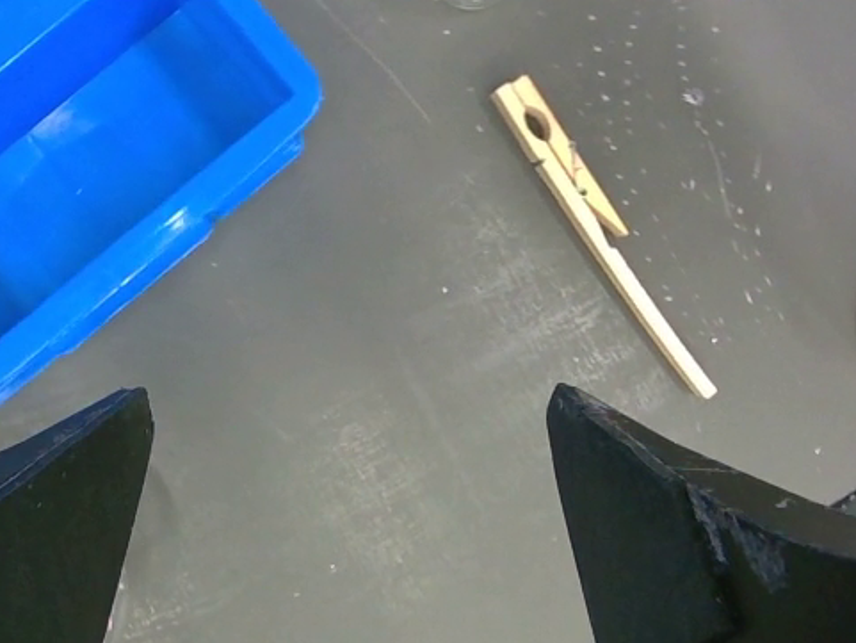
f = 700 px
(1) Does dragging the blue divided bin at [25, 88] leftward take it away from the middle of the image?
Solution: Yes.
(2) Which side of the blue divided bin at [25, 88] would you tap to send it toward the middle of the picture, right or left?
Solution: Left.
